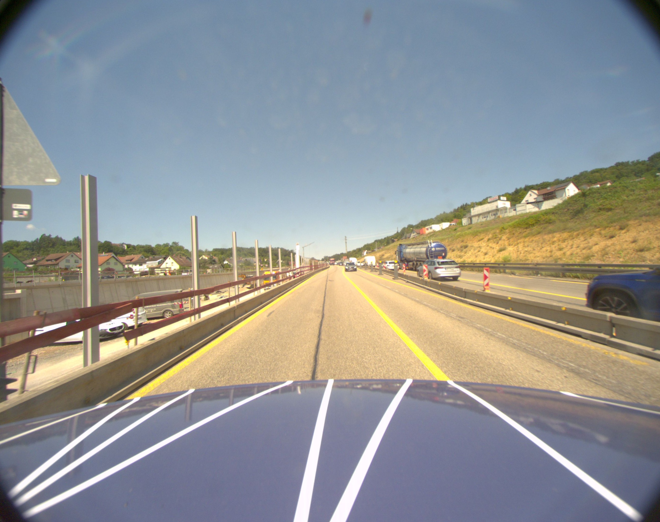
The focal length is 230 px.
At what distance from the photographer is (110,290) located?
96.7 feet

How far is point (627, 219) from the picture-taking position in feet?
56.9

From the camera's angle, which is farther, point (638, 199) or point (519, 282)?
point (638, 199)

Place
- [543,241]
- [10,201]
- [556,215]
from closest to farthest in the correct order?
1. [10,201]
2. [543,241]
3. [556,215]

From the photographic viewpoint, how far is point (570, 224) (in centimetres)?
2239

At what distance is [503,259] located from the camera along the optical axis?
2455cm

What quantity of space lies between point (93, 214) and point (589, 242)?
29.4 m

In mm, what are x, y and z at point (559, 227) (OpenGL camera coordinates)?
(22907, 3576, -23268)

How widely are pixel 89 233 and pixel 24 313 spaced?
83.7 feet

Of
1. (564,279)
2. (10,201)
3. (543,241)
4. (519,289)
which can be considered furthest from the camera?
(543,241)

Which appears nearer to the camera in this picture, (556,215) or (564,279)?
(564,279)

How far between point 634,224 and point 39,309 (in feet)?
164

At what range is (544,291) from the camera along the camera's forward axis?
10.1 metres

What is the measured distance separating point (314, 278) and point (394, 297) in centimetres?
1384

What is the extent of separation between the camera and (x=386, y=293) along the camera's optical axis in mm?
11375

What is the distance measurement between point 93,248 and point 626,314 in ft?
40.9

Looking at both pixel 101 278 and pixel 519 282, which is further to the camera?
pixel 101 278

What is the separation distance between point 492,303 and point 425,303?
2.33 m

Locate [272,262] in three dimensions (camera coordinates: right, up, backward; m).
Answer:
(-6.74, 0.10, -26.35)

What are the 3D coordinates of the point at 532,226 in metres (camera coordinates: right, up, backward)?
(24.56, 4.55, -28.27)

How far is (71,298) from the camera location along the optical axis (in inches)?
975

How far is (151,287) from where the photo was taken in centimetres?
3659

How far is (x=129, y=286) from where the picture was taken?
32675 mm
